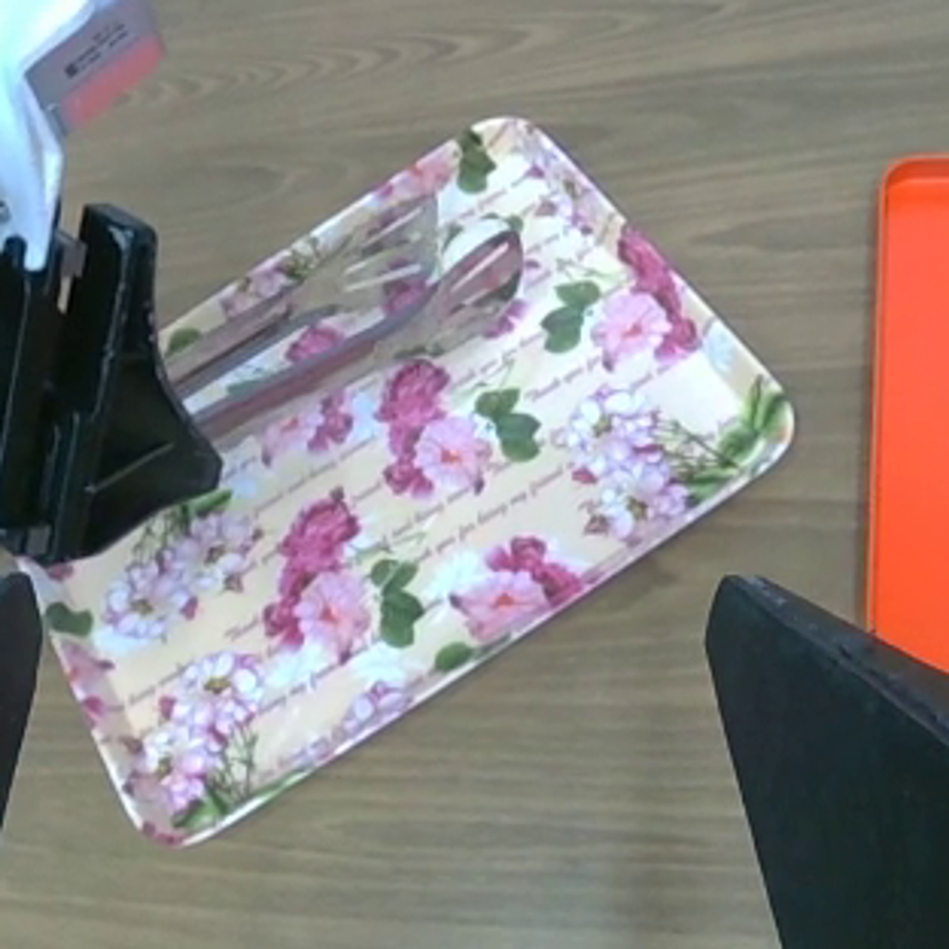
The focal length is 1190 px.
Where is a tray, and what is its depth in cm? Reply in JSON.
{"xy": [418, 503], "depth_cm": 48.4}
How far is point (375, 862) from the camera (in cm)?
43.5
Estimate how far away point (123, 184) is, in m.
0.612
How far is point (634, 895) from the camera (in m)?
0.406
